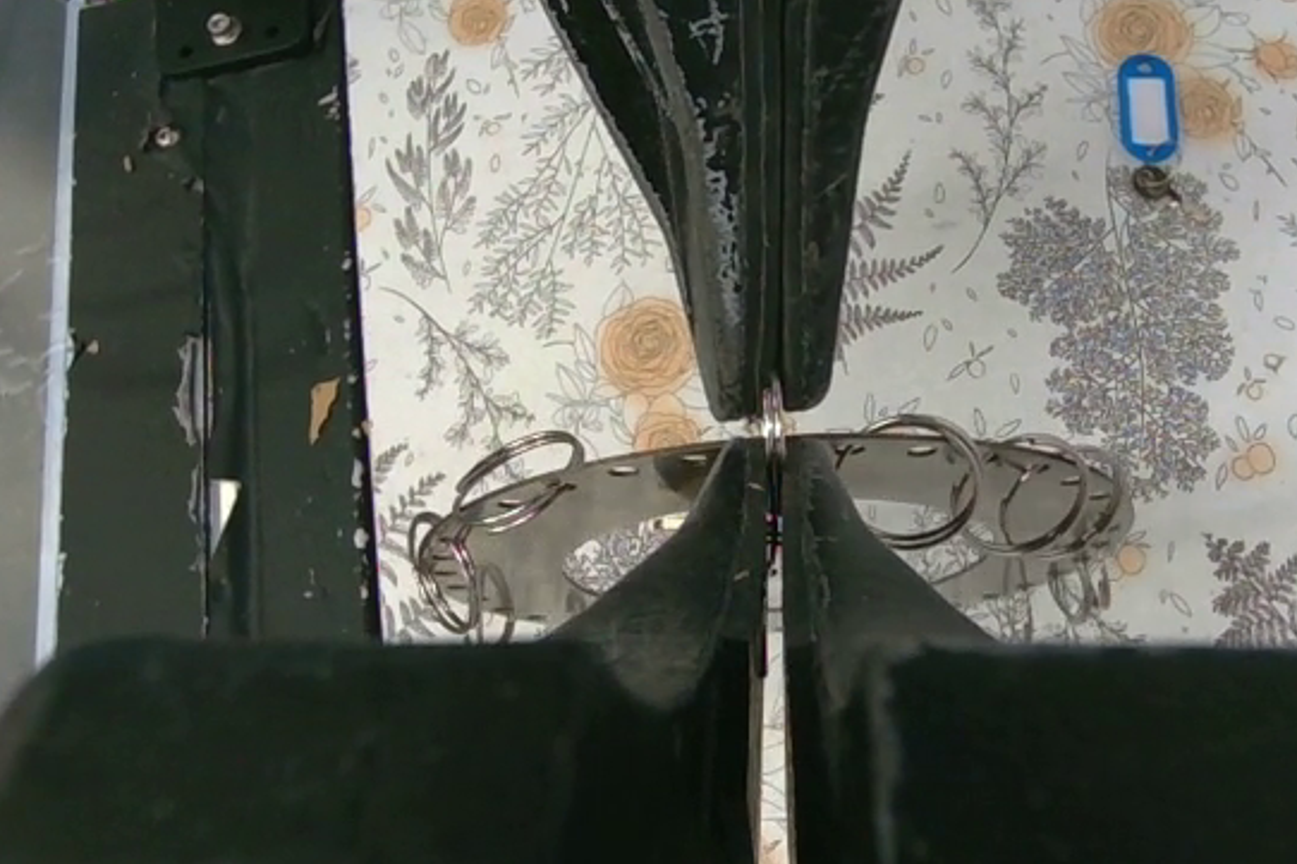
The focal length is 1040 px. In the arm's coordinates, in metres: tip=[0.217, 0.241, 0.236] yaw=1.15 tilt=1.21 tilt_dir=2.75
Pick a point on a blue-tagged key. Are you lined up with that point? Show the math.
Blue-tagged key: pixel (1149, 113)
Spot straight below the gripper: (843, 601)
Error right in the image ≈ 0.126 m
Error up in the image ≈ 0.186 m
Image right, in the arm's axes = (cos(yaw), sin(yaw)) = (cos(1.15), sin(1.15)) = (0.408, 0.913)
Image up, in the arm's axes = (-sin(yaw), cos(yaw)) = (-0.913, 0.408)
Move = error right × image right + error up × image up = 0.126 × (0.408, 0.913) + 0.186 × (-0.913, 0.408) = (-0.118, 0.191) m
Goal = tip + move = (0.217, 0.241) + (-0.118, 0.191) = (0.099, 0.432) m
Distance to move = √((-0.118)² + 0.191²) = 0.225 m
Lined up (within 0.02 m)? 0.225 ≥ 0.02, so no
